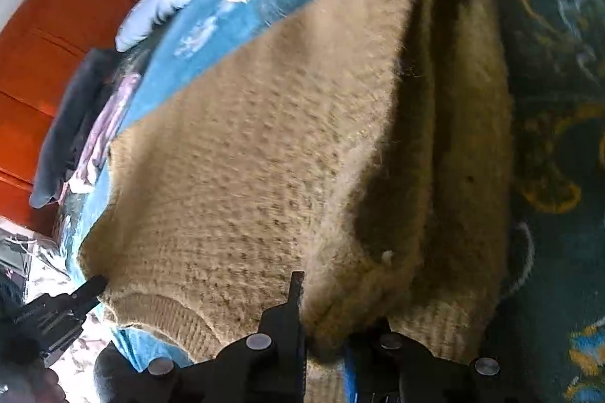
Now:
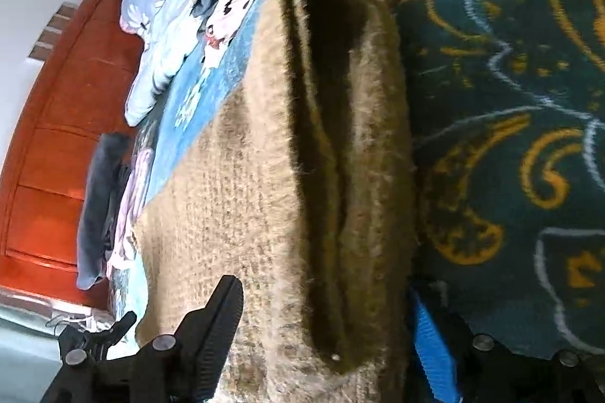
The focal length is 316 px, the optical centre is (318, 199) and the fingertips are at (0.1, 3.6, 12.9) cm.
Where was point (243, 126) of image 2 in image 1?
[303, 46]
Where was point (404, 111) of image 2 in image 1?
[505, 70]
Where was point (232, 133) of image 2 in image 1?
[289, 51]
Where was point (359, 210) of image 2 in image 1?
[464, 136]
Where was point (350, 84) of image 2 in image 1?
[457, 30]
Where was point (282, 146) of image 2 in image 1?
[385, 55]
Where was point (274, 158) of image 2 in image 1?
[367, 67]
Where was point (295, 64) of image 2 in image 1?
out of view
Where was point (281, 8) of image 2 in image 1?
out of view
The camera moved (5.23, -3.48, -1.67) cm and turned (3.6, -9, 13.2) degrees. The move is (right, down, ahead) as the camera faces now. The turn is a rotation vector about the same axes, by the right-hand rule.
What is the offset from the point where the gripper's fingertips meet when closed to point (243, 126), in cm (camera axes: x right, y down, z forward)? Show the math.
Same point in image 1: (303, 46)
Lens distortion: significant, but it mostly cancels in the depth
Corrected for the turn = (303, 46) rotated by (-3.6, 9, -13.2) degrees = (321, 72)
Parallax in x = 321 − 243 = 78 px
Pixels from centre = 321 − 318 = 3 px
Depth = (focal length × move right − pixels from centre × move ahead) / parallax = (316 × 5.23 − 3 × (-1.67)) / 78 = (1652.68 − (-5.01)) / 78 = 1657.69 / 78 = 21.3 cm
Right of the camera ≈ -5.3 cm
Down from the camera ≈ -5.2 cm
From the fingertips = (right, down, depth) − fingertips = (-5.3, -5.2, 21.3) − (0.1, 3.6, 12.9) = (-5.4, -8.8, 8.4) cm
Between the fingers? no
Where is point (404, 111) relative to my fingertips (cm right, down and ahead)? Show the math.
Same point in image 1: (505, 70)
Lens distortion: too large to triangulate
Depth by eye ≈ 12.3 cm
Right of the camera ≈ 3.5 cm
Down from the camera ≈ -3.6 cm
From the fingertips = (right, down, depth) − fingertips = (3.5, -3.6, 12.3) − (0.1, 3.6, 12.9) = (3.4, -7.2, -0.6) cm
Between the fingers? no
